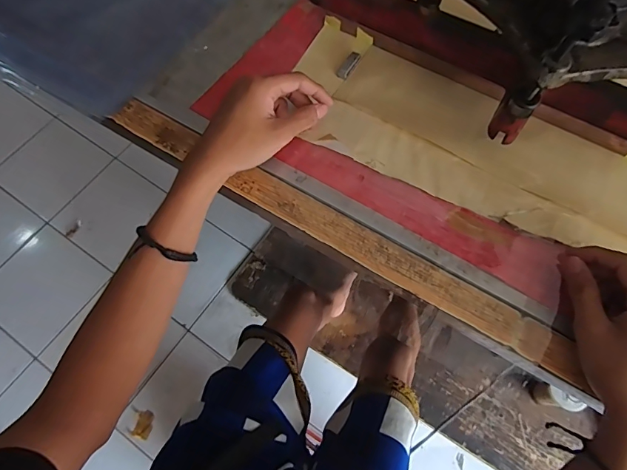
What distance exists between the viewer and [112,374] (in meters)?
0.344

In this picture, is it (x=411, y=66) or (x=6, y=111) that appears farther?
(x=6, y=111)

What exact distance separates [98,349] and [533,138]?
1.464 feet

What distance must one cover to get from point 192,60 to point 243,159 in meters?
0.161

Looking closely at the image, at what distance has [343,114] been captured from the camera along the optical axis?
0.418m

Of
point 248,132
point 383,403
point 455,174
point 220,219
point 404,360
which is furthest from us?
point 220,219

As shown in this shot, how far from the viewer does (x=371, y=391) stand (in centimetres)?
62.9

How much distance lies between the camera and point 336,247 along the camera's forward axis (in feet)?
1.221

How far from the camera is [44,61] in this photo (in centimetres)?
43.2

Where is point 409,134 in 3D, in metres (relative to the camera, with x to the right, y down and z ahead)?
(0.099, -0.104, 0.413)

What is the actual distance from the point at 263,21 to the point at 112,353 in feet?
1.262

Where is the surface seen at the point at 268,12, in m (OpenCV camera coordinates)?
(-0.052, -0.265, 0.479)

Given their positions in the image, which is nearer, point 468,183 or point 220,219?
point 468,183

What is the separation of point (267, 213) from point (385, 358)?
39.3cm

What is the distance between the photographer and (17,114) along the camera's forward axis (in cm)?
162.6

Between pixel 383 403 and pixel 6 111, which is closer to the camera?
pixel 383 403

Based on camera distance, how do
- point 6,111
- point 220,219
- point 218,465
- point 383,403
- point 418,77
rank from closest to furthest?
point 418,77 → point 218,465 → point 383,403 → point 220,219 → point 6,111

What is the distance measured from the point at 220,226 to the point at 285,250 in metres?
0.208

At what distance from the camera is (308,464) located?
0.553 m

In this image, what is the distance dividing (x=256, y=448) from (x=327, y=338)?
0.672m

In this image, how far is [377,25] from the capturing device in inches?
16.59

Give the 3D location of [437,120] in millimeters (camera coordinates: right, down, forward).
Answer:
(129, -120, 419)

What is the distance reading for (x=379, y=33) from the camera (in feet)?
1.436
